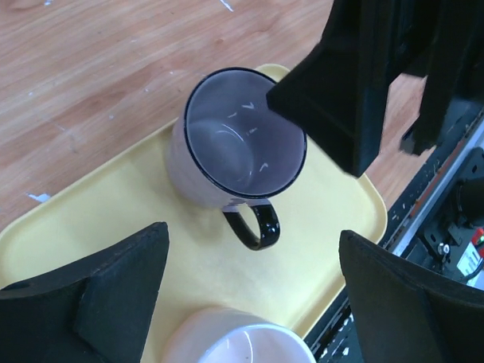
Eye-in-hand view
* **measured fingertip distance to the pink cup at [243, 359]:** 6.2 inches
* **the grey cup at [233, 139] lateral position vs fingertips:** left: 0.8 inches
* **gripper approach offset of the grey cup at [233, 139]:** 5.2 inches
